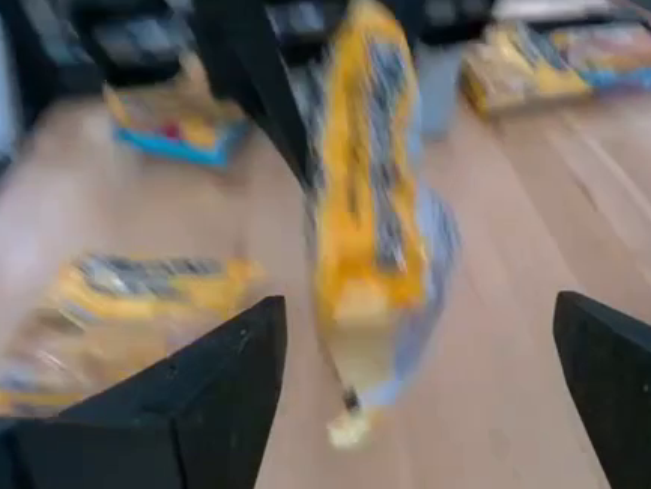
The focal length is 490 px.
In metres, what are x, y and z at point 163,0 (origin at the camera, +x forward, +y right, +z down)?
(0.206, -0.066, -0.100)

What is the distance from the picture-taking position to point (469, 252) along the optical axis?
358 millimetres

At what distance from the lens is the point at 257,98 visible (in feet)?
0.655

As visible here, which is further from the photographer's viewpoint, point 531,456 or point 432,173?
point 432,173

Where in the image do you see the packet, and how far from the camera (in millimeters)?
[364, 229], 135 millimeters

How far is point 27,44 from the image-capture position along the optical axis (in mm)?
554

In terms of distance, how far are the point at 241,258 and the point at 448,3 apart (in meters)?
0.229

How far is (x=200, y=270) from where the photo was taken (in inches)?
12.99

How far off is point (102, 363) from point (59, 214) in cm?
21.0

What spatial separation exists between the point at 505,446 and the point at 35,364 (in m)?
0.260

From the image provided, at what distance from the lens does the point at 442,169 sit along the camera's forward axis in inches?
17.04

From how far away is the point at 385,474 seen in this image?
0.250 meters

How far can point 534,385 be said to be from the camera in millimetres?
275

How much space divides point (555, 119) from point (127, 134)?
418mm

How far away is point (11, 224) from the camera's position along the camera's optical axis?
0.432 m

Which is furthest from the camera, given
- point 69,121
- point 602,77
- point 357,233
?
point 69,121

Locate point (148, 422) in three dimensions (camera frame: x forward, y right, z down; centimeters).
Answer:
(5.8, -2.0, 2.0)
